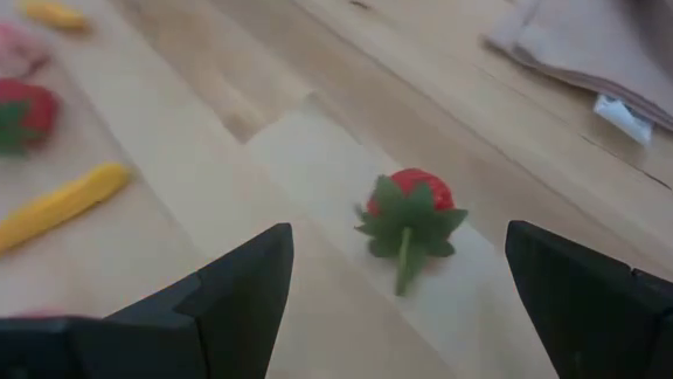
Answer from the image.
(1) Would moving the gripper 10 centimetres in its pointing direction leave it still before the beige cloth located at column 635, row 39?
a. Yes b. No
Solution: b.
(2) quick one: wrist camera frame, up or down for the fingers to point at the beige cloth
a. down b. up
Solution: b.
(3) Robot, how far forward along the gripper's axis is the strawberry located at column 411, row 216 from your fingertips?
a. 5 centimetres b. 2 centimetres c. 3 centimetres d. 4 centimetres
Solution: b.
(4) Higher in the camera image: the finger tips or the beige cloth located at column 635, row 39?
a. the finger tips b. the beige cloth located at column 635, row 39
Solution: b.
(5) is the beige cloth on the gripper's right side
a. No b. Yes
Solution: b.
